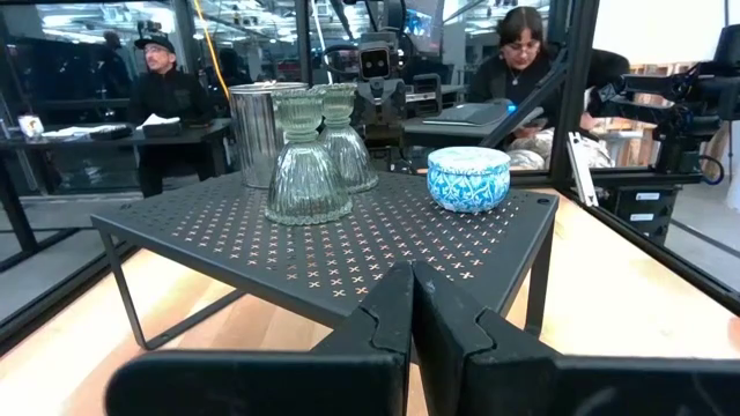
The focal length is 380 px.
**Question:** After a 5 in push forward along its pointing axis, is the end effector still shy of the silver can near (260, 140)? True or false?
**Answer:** true

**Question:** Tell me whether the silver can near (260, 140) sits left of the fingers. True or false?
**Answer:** true

